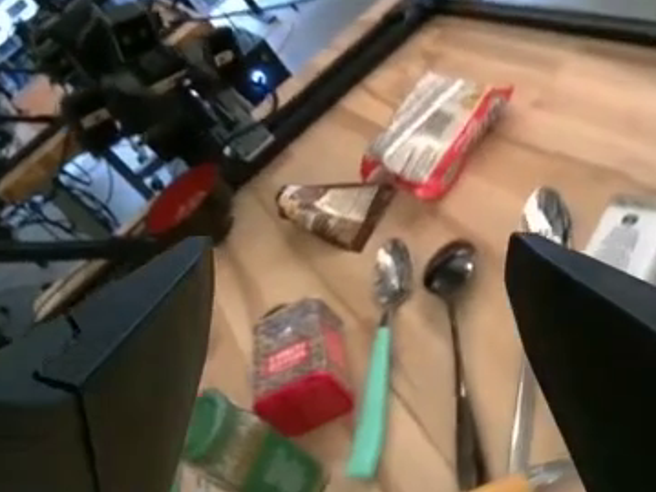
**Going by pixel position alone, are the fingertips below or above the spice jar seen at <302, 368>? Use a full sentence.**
The fingertips appear above the spice jar seen at <302, 368> in the picture.

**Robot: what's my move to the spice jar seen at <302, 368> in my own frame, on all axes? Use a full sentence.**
Expressed in the hand's own frame, the displacement to the spice jar seen at <302, 368> is 2.2 cm to the left, 22.6 cm down and 25.0 cm forward.

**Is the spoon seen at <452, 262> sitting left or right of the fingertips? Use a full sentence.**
The spoon seen at <452, 262> lies to the gripper's right.

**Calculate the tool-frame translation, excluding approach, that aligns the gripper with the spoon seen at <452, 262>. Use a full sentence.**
The in-plane displacement from the gripper axis to the spoon seen at <452, 262> amounts to 9.1 cm to the right and 17.2 cm down.

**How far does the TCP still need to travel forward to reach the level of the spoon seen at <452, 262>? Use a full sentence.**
The fingertips would draw even with the spoon seen at <452, 262> after a forward move of 30.5 cm.

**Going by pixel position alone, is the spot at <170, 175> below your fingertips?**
No.

